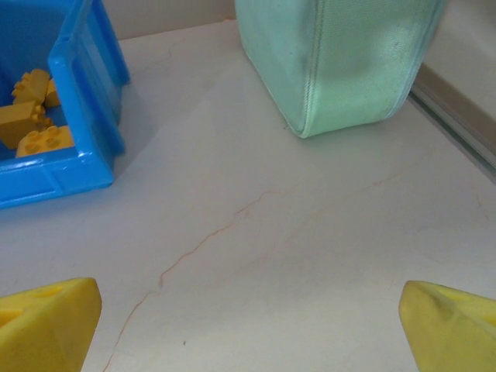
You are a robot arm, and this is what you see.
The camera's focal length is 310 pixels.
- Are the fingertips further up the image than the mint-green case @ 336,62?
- No.
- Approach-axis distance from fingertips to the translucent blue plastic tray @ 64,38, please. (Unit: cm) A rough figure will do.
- 18 centimeters.
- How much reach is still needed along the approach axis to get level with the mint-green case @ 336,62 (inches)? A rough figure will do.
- 7 inches.
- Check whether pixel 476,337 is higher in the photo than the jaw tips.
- No.
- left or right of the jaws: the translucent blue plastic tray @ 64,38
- Left.
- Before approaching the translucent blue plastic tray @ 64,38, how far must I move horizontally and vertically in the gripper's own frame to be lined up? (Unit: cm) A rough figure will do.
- Left: 14 centimeters, then up: 7 centimeters.
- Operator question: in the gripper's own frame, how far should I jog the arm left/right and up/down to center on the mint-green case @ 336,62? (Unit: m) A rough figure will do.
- Right: 0.06 meters, then up: 0.05 meters.
